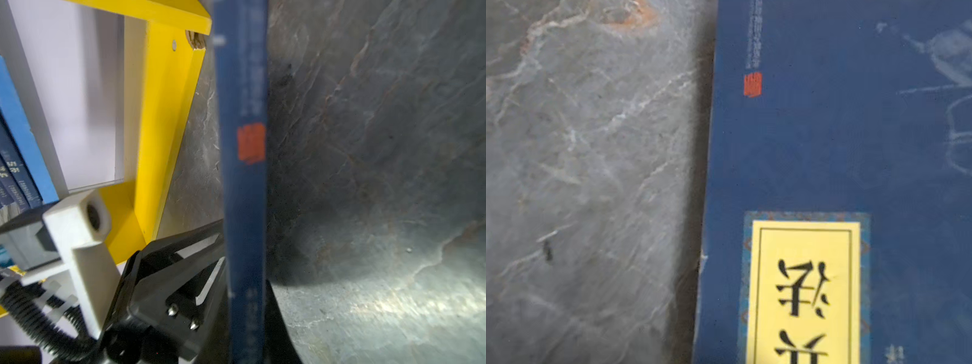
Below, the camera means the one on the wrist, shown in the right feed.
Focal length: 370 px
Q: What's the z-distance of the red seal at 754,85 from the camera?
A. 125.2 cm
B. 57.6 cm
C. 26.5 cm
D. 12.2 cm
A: D
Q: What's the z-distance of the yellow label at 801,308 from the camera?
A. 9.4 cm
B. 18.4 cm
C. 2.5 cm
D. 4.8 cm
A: A
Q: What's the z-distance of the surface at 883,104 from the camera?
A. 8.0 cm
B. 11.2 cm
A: B
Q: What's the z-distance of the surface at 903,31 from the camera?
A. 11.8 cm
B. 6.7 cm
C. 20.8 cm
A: A
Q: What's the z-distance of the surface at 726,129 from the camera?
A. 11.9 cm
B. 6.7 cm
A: A
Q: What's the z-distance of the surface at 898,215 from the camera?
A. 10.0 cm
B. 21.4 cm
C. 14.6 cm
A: A
